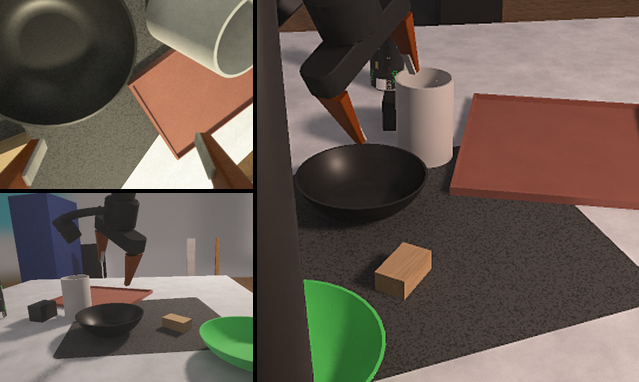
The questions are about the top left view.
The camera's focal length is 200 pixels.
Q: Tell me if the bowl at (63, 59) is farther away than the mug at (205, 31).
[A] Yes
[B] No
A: [A] Yes
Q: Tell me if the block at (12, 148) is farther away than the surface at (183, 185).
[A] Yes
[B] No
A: [B] No
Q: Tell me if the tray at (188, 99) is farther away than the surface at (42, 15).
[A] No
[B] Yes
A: [B] Yes
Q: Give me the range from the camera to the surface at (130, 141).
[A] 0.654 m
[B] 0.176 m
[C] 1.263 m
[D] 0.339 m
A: [D] 0.339 m
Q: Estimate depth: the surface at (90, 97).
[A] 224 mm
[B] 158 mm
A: [A] 224 mm
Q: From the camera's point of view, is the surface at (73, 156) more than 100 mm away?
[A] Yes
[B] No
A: [A] Yes
